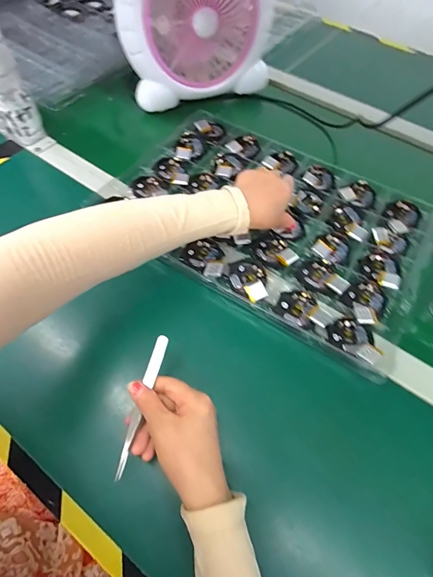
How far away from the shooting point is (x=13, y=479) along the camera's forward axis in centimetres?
44.9

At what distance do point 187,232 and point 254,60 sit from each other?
0.458m

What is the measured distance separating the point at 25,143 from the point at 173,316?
15.13 inches

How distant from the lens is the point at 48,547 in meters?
0.413

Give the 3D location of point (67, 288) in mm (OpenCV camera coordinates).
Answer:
(-129, 0, 281)

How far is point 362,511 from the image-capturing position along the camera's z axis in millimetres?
380

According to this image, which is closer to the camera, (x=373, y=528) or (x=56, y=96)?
(x=373, y=528)

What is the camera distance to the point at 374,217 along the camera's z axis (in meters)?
0.470

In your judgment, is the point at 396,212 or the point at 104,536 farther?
the point at 396,212

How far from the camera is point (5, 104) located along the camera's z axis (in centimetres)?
47.7

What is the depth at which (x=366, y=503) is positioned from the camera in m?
0.380

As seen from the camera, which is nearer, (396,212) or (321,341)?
(321,341)

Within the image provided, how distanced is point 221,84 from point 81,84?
27.1 centimetres

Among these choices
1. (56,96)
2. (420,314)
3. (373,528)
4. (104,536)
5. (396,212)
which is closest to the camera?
(104,536)

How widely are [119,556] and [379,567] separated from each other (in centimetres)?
26.9

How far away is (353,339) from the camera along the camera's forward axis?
0.376m

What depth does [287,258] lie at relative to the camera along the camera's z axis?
16.42 inches

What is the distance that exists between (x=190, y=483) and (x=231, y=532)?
0.044 metres

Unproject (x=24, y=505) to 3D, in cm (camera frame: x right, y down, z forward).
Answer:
(-25.3, 28.6, 43.5)

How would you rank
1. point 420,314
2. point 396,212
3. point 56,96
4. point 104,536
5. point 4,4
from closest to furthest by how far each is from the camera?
point 104,536 → point 420,314 → point 396,212 → point 56,96 → point 4,4

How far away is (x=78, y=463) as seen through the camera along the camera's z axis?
431 millimetres

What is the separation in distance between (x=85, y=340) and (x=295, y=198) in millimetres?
376

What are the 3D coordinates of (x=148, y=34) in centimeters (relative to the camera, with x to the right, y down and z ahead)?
(-10.7, -40.2, 51.2)
